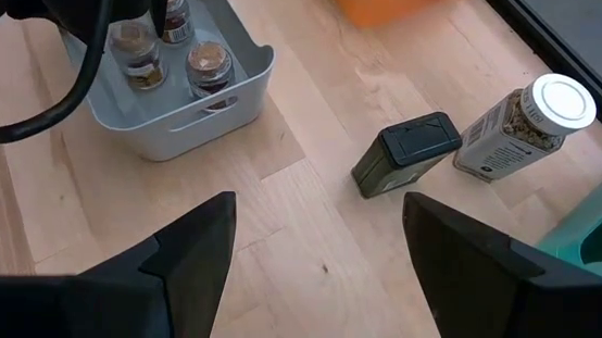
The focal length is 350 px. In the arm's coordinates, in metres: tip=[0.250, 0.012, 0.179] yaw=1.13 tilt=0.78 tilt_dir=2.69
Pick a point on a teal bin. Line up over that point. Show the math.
Teal bin: at (590, 239)
Spot straight below the gripper: (295, 264)
Gap right in the picture ~ 0.224 m
Gap up in the picture ~ 0.016 m
Picture right, in the arm's axes = (cos(yaw), sin(yaw)) = (cos(1.13), sin(1.13)) = (0.427, 0.904)
Picture up, in the arm's axes = (-sin(yaw), cos(yaw)) = (-0.904, 0.427)
Move = gap right * picture right + gap up * picture up = 0.224 * (0.427, 0.904) + 0.016 * (-0.904, 0.427) = (0.081, 0.209) m
Target = tip + move = (0.250, 0.012) + (0.081, 0.209) = (0.331, 0.221) m
Length of the move = sqrt(0.081**2 + 0.209**2) = 0.224 m
Lined up before the move (within 0.02 m)? 0.224 >= 0.02, so no
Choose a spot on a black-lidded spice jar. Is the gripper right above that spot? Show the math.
Black-lidded spice jar: at (411, 146)
Spot straight below the gripper: (295, 264)
Gap right in the picture ~ 0.077 m
Gap up in the picture ~ 0.072 m
Picture right, in the arm's axes = (cos(yaw), sin(yaw)) = (cos(1.13), sin(1.13)) = (0.427, 0.904)
Picture up, in the arm's axes = (-sin(yaw), cos(yaw)) = (-0.904, 0.427)
Move = gap right * picture right + gap up * picture up = 0.077 * (0.427, 0.904) + 0.072 * (-0.904, 0.427) = (-0.032, 0.100) m
Target = tip + move = (0.250, 0.012) + (-0.032, 0.100) = (0.218, 0.112) m
Length of the move = sqrt((-0.032)**2 + 0.100**2) = 0.105 m
Lined up (within 0.02 m)? 0.105 >= 0.02, so no
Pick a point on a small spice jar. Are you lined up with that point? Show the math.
Small spice jar: at (519, 132)
Spot straight below the gripper: (295, 264)
Gap right in the picture ~ 0.163 m
Gap up in the picture ~ 0.088 m
Picture right, in the arm's axes = (cos(yaw), sin(yaw)) = (cos(1.13), sin(1.13)) = (0.427, 0.904)
Picture up, in the arm's axes = (-sin(yaw), cos(yaw)) = (-0.904, 0.427)
Move = gap right * picture right + gap up * picture up = 0.163 * (0.427, 0.904) + 0.088 * (-0.904, 0.427) = (-0.010, 0.185) m
Target = tip + move = (0.250, 0.012) + (-0.010, 0.185) = (0.240, 0.197) m
Length of the move = sqrt((-0.010)**2 + 0.185**2) = 0.185 m
Lined up (within 0.02 m)? 0.185 >= 0.02, so no
